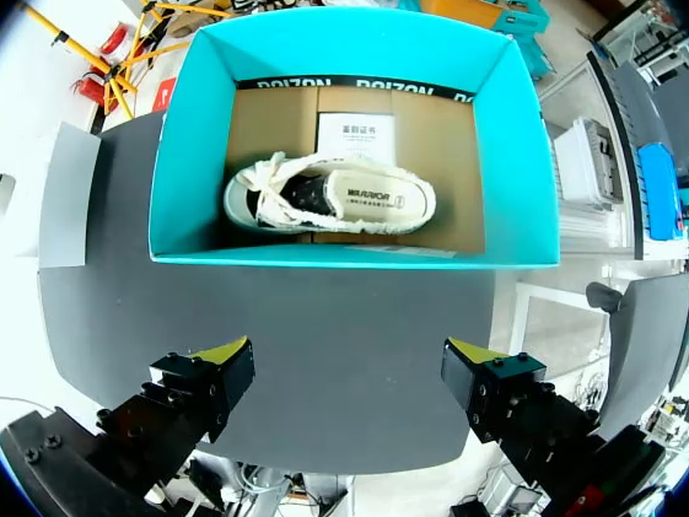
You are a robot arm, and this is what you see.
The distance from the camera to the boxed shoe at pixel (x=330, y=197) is 24.2 cm.
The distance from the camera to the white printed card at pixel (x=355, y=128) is 34.1 cm.
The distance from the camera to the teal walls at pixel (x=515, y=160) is 25.3 cm.
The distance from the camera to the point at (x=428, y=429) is 35.9 cm.
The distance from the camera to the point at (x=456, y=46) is 22.2 cm.
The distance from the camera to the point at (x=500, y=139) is 27.6 cm.
